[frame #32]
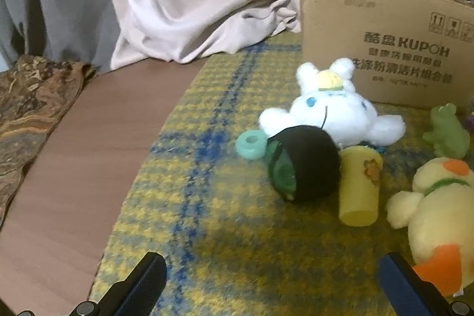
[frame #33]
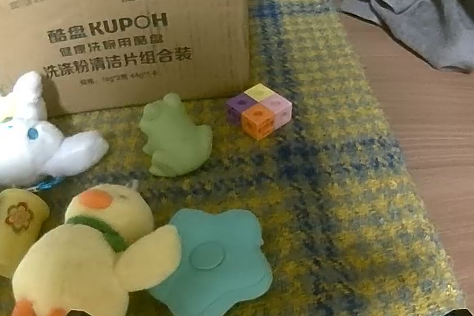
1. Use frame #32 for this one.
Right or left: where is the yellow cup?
Right.
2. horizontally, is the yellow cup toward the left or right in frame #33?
Left.
